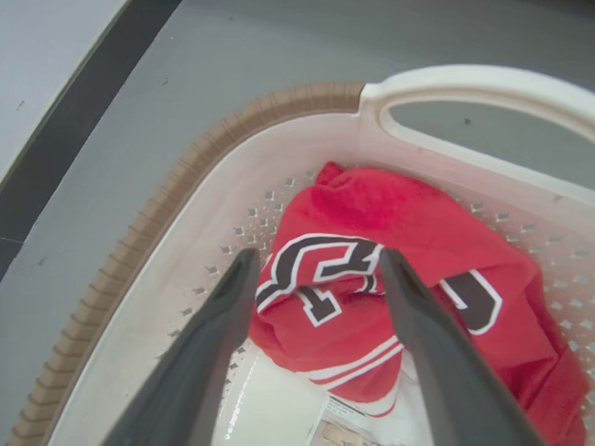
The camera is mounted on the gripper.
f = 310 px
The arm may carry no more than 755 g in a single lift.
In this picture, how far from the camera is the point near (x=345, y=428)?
215 mm
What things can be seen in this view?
basket, red printed cloth, gripper fingers, grey floor
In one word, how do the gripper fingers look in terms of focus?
blurry
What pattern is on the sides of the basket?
rows of small holes
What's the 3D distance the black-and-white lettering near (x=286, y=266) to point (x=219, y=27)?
367 mm
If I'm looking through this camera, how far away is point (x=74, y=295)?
312 mm
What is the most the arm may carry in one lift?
755 g
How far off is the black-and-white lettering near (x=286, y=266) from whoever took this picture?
134 mm
